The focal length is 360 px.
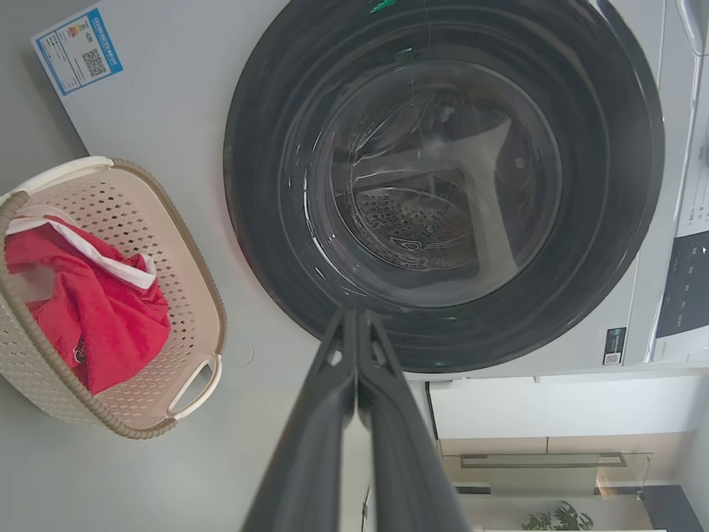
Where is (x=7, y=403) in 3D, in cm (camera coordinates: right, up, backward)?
(-39.2, -15.5, -39.0)

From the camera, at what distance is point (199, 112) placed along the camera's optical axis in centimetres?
44.3

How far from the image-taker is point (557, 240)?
43.5cm

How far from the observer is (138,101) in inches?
17.68

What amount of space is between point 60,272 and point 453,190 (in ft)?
1.506

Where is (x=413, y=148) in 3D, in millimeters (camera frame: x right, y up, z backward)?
(74, 144, -453)

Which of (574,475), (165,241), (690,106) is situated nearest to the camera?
(690,106)

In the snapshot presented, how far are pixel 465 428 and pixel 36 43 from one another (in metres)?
4.555

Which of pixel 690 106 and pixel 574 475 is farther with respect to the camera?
pixel 574 475

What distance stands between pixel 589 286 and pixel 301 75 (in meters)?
0.404

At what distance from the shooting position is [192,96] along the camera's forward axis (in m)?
0.436

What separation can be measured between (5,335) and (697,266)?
72.5cm

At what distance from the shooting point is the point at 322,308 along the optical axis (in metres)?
0.490

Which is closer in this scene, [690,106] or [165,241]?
[690,106]

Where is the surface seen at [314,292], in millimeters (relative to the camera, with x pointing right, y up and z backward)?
(-52, -36, -483)

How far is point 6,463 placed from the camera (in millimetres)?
384

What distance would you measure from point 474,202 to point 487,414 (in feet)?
13.512

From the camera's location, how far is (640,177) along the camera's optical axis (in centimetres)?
37.3

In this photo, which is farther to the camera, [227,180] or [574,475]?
[574,475]

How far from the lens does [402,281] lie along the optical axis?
1.690 ft

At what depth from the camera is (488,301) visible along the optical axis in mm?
469

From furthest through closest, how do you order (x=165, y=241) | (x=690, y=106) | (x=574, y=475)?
(x=574, y=475) > (x=165, y=241) > (x=690, y=106)

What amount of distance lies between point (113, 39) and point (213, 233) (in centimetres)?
24.9
